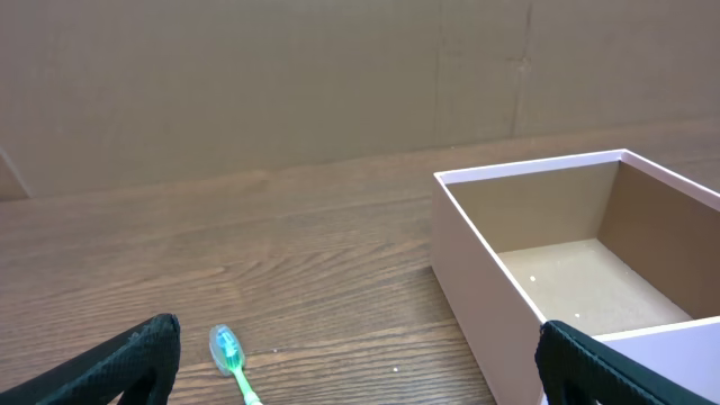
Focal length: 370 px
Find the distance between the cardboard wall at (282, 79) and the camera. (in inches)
21.2
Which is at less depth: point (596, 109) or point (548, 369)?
point (548, 369)
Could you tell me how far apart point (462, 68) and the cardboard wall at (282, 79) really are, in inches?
11.0
